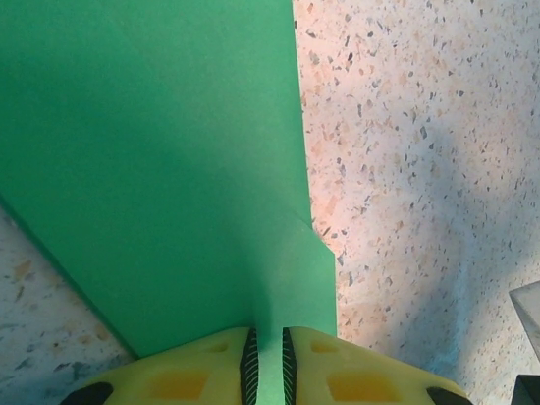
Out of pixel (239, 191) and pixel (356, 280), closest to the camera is pixel (239, 191).
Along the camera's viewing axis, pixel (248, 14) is 8.0 centimeters out.
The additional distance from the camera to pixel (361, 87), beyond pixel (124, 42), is 4.1 centimeters.
